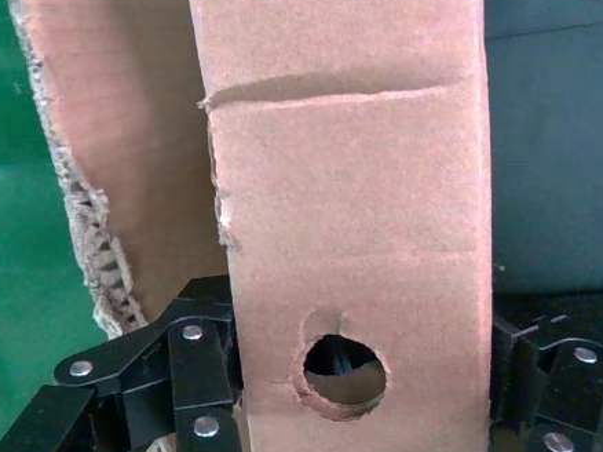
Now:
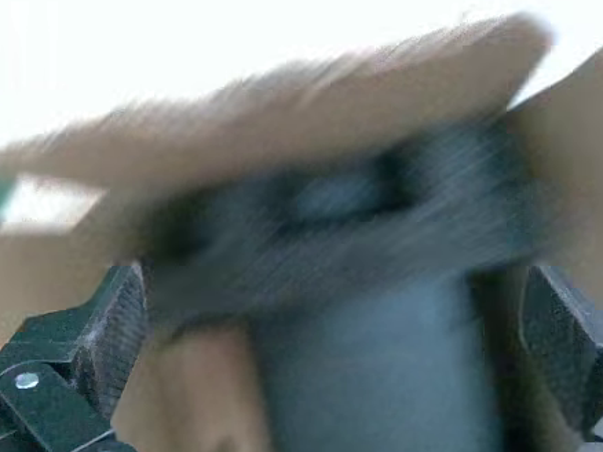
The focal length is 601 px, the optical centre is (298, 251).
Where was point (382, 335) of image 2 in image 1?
[569, 21]
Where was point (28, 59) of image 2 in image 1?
out of view
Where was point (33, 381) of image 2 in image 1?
on the gripper
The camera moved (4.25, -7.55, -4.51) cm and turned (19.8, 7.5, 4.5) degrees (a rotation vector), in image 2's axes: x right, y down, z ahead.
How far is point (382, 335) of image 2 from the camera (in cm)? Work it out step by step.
Same point in image 1: (569, 21)
Lens distortion: small
Without the rotation = (569, 21) rotated by (-19.8, -7.5, -4.5) degrees = (455, 229)
Parallax in y = 229 - 335 = -106 px
Pixels from centre = 229 - 251 = -22 px
Depth = (focal length * move down - pixels from centre * move ahead) / parallax = (601 * (-7.55) - (-22) * (-4.51)) / (-106) = (-4537.55 - 99.22) / (-106) = -4636.77 / (-106) = 43.7 cm
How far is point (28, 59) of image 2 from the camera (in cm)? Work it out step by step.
Same point in image 1: out of view, so can't triangulate
Depth by eye: about 38.4 cm
